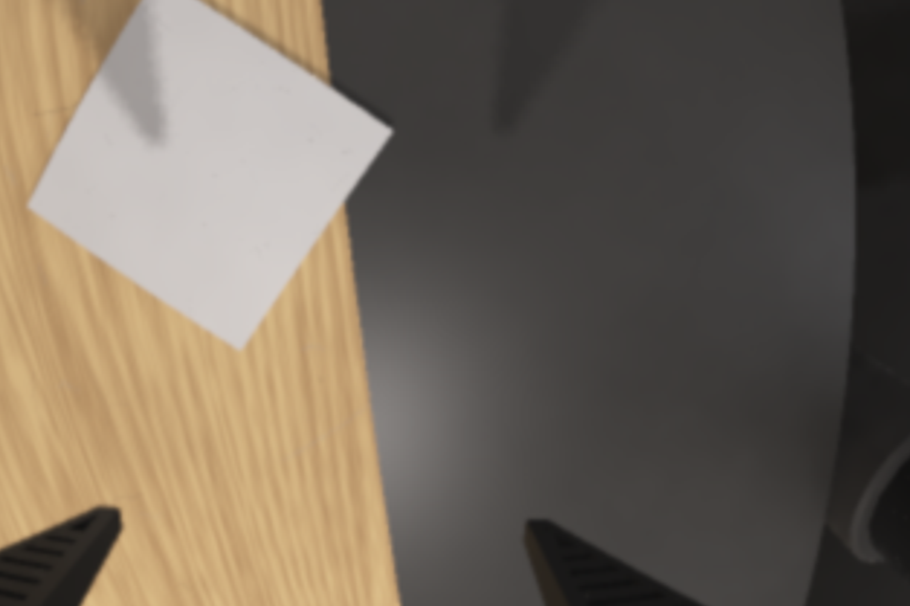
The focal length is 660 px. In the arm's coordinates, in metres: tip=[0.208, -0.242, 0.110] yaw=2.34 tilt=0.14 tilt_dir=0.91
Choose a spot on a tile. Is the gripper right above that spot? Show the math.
Tile: at (204, 163)
Where the gripper would land: (333, 344)
Gap right in the picture ≈ -0.042 m
Gap up in the picture ≈ 0.063 m
Picture right, in the arm's axes = (cos(yaw), sin(yaw)) = (cos(2.34), sin(2.34)) = (-0.696, 0.718)
Picture up, in the arm's axes = (-sin(yaw), cos(yaw)) = (-0.718, -0.696)
Move = gap right · picture right + gap up · picture up = -0.042 · (-0.696, 0.718) + 0.063 · (-0.718, -0.696) = (-0.016, -0.074) m
New position = tip + move = (0.208, -0.242) + (-0.016, -0.074) = (0.192, -0.316) m
Distance to move = √((-0.016)² + (-0.074)²) = 0.076 m
Lined up (within 0.02 m)? 0.076 ≥ 0.02, so no
